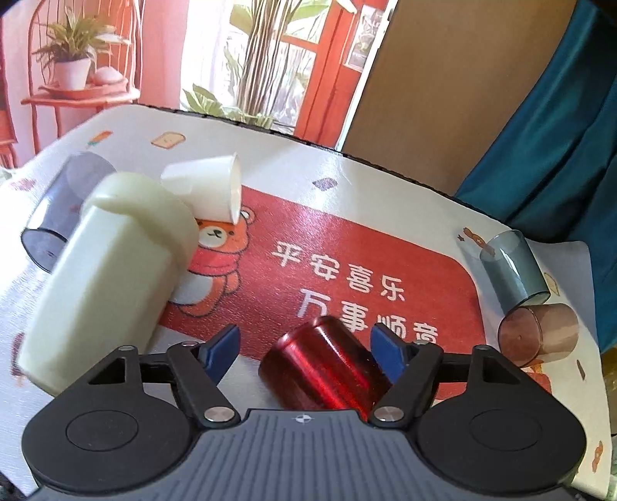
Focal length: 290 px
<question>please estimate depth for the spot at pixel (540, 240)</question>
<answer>Roughly 431 mm</answer>
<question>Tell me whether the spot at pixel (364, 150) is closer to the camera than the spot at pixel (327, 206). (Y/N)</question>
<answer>N</answer>
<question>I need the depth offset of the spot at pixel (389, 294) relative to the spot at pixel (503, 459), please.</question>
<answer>Roughly 225 mm</answer>
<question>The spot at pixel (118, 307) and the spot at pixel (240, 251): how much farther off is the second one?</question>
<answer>Roughly 125 mm</answer>
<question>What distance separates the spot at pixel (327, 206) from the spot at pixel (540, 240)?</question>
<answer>Roughly 451 mm</answer>
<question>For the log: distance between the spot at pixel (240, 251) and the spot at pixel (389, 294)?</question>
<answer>Roughly 142 mm</answer>
